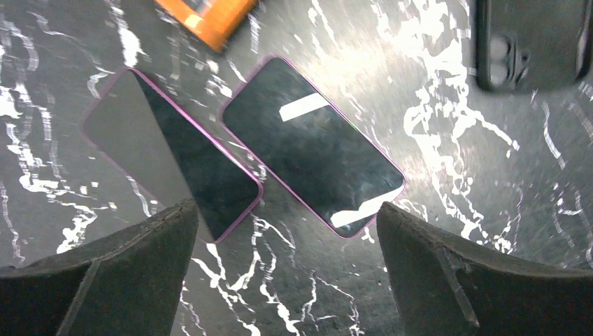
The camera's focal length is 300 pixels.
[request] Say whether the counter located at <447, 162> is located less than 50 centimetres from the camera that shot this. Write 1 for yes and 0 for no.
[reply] 1
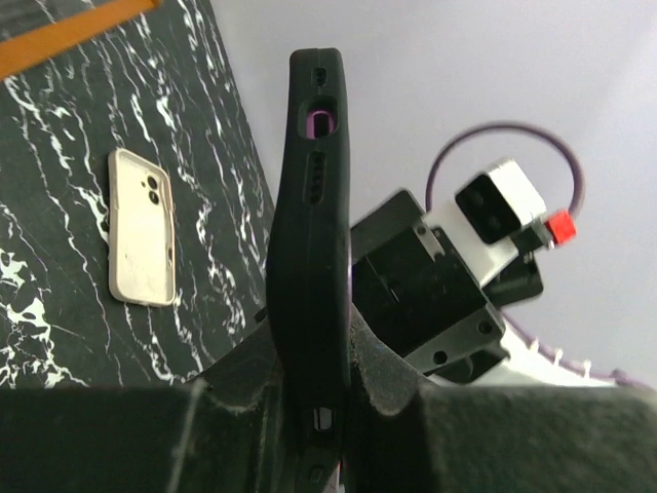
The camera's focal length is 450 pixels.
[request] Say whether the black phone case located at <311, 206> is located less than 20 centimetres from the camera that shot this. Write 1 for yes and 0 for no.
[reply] 1
